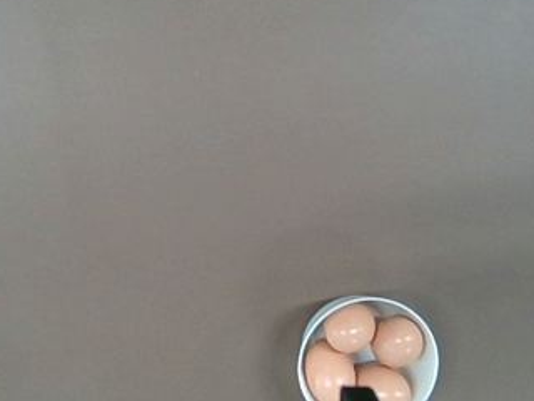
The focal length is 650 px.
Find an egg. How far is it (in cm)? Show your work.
Location: (329, 370)
Endpoints: (312, 395), (339, 353)
Size in pixels = sqrt((339 - 312)^2 + (395 - 353)^2) = 50 px
Physical size ≈ 4.2 cm
Depth = focal length * physical size / size in pixels = 650 * 4.2 / 50 = 54.6 cm
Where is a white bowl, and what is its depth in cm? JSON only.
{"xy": [421, 375], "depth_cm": 54.0}
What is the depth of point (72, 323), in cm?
57.1
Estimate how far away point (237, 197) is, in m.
0.56
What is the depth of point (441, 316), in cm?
57.5
